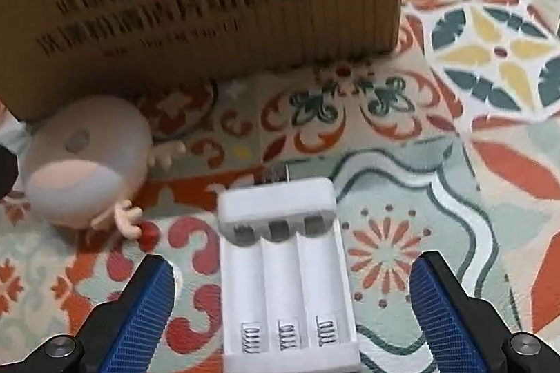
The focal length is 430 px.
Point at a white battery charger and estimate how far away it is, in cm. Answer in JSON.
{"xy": [289, 324], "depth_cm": 14.2}
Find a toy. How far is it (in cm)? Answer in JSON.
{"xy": [90, 158], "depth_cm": 16.8}
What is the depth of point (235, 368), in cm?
13.0
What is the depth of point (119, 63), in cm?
20.2
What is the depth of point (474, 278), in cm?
14.8
